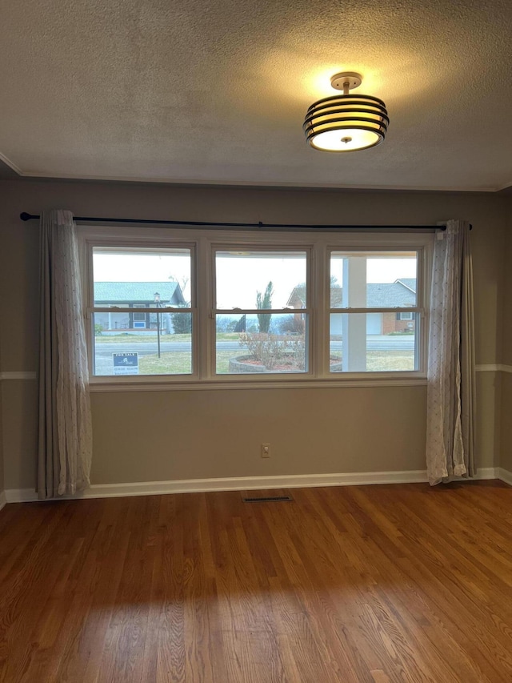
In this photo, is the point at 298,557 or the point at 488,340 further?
the point at 488,340

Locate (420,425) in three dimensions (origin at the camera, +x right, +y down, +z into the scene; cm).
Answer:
(145, 74, 405)

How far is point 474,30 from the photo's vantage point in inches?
65.9

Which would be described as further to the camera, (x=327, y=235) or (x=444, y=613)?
(x=327, y=235)

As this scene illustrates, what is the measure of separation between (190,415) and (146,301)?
1005 mm

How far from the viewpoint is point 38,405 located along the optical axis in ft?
11.4

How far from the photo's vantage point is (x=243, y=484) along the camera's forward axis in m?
3.86

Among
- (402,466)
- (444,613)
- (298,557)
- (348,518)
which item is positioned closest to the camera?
(444,613)

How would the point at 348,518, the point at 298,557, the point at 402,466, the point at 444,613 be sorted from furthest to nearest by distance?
the point at 402,466 → the point at 348,518 → the point at 298,557 → the point at 444,613

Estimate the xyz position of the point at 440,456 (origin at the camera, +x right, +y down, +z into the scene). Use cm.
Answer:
(154, 96, 383)

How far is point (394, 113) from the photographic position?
2.36 metres

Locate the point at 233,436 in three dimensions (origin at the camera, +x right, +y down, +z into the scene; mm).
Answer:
(-191, 798, 3840)

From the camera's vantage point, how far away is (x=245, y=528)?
3.16m

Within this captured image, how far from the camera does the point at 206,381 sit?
3785mm

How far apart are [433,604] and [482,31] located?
2.57 meters

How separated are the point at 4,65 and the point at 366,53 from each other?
57.5 inches

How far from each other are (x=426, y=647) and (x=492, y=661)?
26cm

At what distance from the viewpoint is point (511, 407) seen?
4.01 metres

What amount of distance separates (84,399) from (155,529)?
1.11 meters

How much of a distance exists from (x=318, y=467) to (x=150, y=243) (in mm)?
2355

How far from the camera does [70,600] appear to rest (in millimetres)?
2375

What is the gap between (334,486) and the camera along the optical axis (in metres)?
3.94
